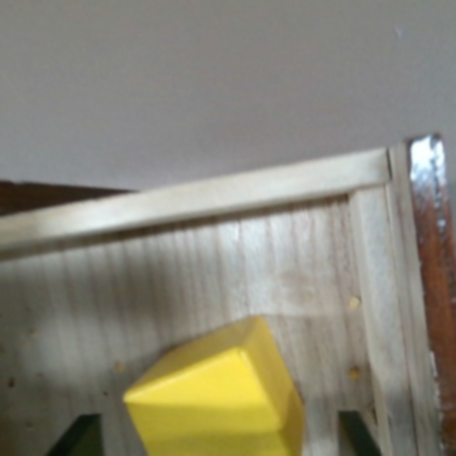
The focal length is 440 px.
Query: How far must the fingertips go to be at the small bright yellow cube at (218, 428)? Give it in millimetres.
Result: 23 mm
